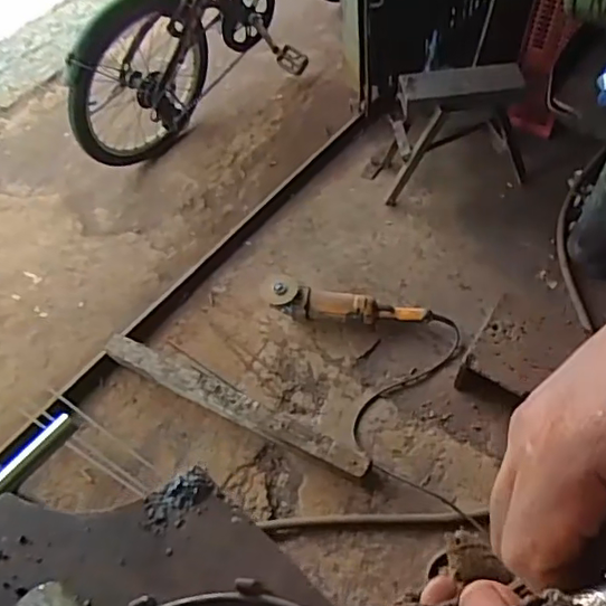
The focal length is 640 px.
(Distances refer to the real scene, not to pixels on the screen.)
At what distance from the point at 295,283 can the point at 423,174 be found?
457 millimetres

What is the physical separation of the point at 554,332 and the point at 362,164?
0.70m

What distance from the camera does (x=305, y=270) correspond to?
1.51 m

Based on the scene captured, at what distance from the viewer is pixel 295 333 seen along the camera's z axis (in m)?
1.42

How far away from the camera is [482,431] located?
1.25 metres

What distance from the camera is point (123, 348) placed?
139.7cm

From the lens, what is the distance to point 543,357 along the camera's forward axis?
119.5cm

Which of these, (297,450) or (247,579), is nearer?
(247,579)

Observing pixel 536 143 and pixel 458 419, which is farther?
pixel 536 143

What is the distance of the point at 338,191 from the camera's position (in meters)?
1.63

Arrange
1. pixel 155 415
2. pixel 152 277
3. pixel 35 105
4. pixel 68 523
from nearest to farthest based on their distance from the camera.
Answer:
pixel 68 523 → pixel 155 415 → pixel 152 277 → pixel 35 105

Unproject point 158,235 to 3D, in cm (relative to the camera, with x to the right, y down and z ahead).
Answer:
(-36.9, -17.3, 166.3)

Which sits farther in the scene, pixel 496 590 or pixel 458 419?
pixel 458 419

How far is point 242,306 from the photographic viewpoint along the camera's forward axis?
1.49 m

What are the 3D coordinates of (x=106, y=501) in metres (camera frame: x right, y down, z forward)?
(-0.385, 0.391, 1.284)

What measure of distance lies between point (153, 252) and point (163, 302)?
0.611 feet

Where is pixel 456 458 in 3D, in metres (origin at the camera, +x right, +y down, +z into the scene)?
(0.299, 0.303, 1.226)

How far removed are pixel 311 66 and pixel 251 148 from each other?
367 mm

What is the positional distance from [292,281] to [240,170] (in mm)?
467

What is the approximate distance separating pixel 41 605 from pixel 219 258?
1.27 metres

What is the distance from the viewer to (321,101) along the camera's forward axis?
6.177 ft

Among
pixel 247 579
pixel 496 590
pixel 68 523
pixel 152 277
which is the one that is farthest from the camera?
pixel 152 277

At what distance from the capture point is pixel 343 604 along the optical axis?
1.11 m
